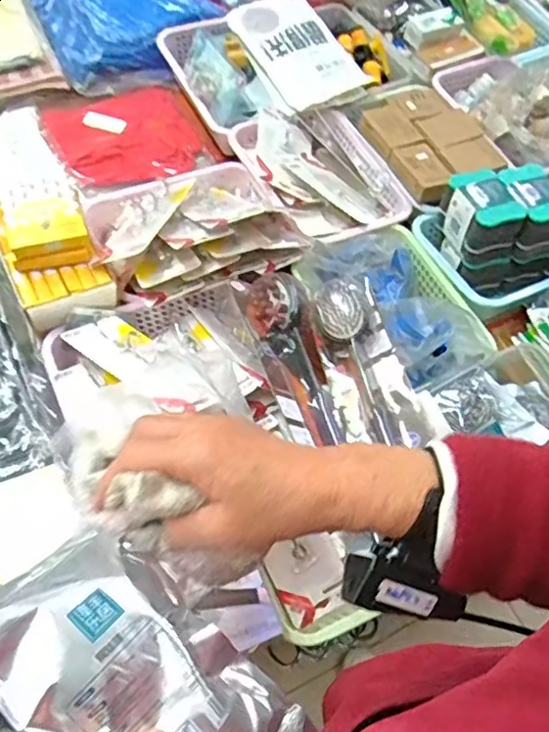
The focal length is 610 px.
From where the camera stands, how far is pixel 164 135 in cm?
124.4

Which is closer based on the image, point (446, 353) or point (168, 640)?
point (168, 640)

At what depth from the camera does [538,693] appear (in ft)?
0.741

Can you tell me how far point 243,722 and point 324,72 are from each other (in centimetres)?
120.3

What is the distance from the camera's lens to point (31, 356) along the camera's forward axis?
0.869 metres

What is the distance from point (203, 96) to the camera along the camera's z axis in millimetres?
1204

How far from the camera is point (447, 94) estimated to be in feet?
4.239

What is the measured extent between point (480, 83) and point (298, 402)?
89.9cm

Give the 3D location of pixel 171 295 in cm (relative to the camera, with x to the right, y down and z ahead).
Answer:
(-14.9, -10.2, 91.9)

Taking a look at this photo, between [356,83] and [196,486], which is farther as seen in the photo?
[356,83]

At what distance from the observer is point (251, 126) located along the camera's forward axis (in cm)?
115.3

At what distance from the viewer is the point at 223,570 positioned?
1.171 ft

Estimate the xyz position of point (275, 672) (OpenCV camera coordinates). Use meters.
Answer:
(0.001, 0.438, 0.837)

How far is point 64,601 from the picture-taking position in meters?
0.293

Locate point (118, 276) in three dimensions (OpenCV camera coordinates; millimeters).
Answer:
(-233, -132, 952)

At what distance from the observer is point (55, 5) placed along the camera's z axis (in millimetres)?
1346

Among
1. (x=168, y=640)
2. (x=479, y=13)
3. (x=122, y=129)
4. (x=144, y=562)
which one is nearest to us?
(x=168, y=640)

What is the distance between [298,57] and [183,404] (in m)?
0.815

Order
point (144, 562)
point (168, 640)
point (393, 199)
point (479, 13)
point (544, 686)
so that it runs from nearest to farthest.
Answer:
point (544, 686), point (168, 640), point (144, 562), point (393, 199), point (479, 13)

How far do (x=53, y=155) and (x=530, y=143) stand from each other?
859 mm

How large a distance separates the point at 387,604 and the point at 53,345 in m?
0.672

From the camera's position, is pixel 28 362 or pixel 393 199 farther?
pixel 393 199

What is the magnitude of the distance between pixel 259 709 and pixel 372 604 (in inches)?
3.32
